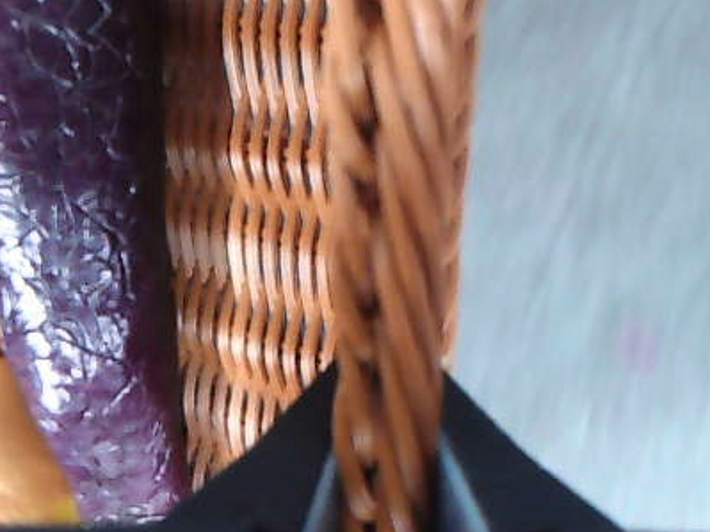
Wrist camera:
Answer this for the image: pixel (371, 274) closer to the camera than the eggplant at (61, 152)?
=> Yes.
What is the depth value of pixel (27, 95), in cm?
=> 15.4cm.
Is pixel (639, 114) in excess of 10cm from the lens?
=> Yes.
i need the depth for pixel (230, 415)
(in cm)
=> 18.6cm.
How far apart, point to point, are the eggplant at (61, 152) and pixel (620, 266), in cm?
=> 14.2cm.
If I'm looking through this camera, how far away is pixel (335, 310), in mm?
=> 100mm.
